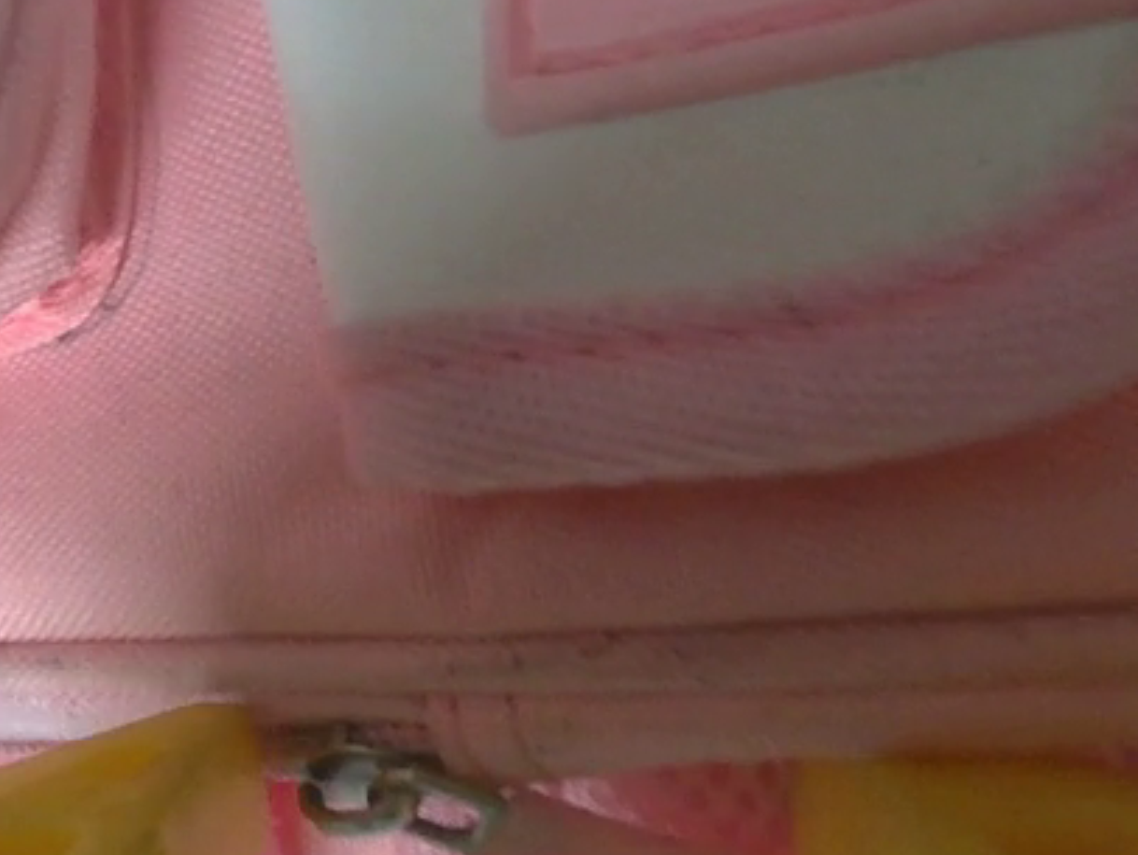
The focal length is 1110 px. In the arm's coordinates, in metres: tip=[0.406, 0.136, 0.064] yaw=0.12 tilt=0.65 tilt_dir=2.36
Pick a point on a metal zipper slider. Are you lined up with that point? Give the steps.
Metal zipper slider: at (362, 791)
Going straight down, the gripper lands at: (519, 757)
Offset right in the picture ≈ -0.007 m
Offset up in the picture ≈ 0.000 m
Picture right, in the arm's axes = (cos(yaw), sin(yaw)) = (cos(0.12), sin(0.12)) = (0.993, 0.120)
Picture up, in the arm's axes = (-sin(yaw), cos(yaw)) = (-0.120, 0.993)
Move = offset right × picture right + offset up × picture up = -0.007 × (0.993, 0.120) + 0.000 × (-0.120, 0.993) = (-0.007, -0.001) m
Target = tip + move = (0.406, 0.136) + (-0.007, -0.001) = (0.399, 0.135) m
Distance to move = √((-0.007)² + (-0.001)²) = 0.007 m
Lined up (within 0.02 m)? 0.007 < 0.02, so yes
